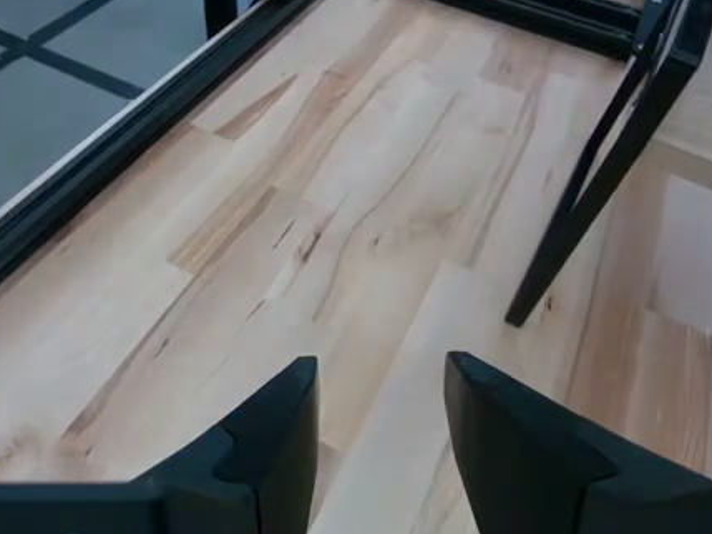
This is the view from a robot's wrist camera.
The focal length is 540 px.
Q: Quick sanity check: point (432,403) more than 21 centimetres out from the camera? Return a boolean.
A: true
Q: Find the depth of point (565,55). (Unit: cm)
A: Maybe 53.6 centimetres.
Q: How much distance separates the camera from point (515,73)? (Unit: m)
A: I'd estimate 0.506 metres.
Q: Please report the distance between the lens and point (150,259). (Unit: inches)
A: Approximately 13.0 inches.
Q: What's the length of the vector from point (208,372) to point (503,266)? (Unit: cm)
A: Roughly 20.2 centimetres in a straight line.
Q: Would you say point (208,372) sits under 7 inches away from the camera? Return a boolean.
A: false
